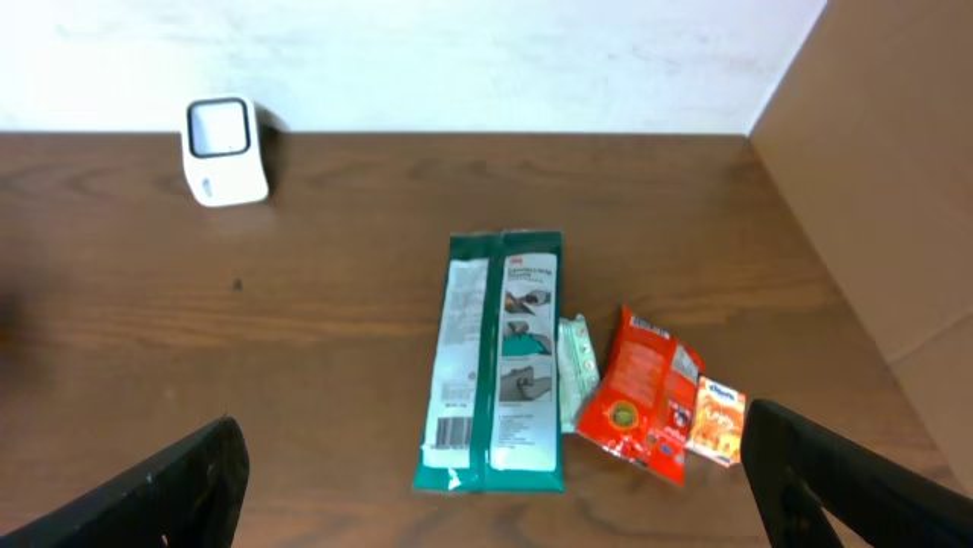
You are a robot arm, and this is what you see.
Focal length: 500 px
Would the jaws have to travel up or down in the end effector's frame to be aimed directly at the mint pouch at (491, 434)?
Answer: down
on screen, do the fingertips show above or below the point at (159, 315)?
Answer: below
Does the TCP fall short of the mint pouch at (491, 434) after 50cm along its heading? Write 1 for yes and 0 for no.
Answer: 0
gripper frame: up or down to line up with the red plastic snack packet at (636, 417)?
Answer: down
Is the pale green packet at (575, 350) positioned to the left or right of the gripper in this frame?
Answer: right
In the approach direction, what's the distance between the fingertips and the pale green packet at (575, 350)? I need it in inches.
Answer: 14.8in
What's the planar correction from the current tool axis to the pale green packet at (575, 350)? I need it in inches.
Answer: right: 3.8in, down: 8.9in
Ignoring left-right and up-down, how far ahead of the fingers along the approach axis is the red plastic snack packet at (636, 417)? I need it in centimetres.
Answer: 30.4cm
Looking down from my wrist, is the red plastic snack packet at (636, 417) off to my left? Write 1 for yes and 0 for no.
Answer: 0
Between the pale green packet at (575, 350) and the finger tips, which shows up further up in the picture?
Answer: the pale green packet at (575, 350)
